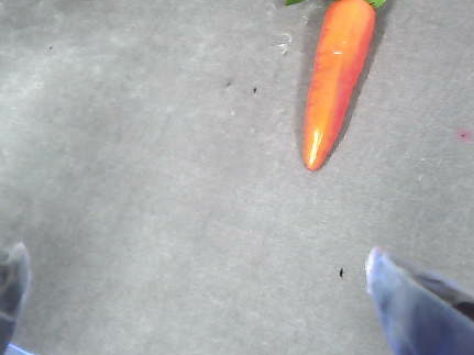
**What's the left-right separation from the fingertips to the carrot at (339, 74)?**
Right by 4.0 in.

**Tell me how far into the scene the carrot at (339, 74) sits, measured from the camera.**
14.4 in.

